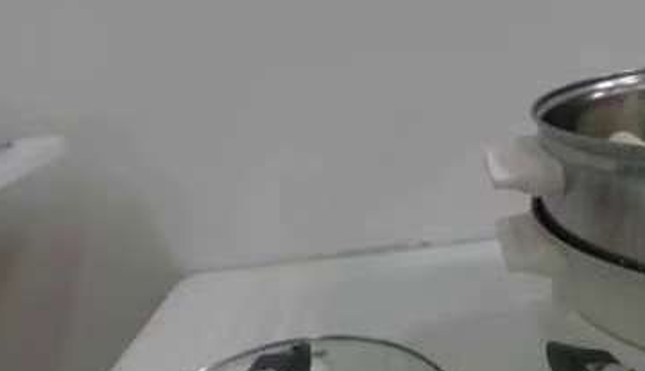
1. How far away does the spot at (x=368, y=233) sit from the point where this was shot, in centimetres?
74.4 cm
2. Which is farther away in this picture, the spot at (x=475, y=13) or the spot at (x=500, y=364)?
The spot at (x=475, y=13)
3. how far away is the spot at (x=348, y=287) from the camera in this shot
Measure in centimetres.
67.4 cm
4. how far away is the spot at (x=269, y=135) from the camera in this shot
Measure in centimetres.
72.0 cm
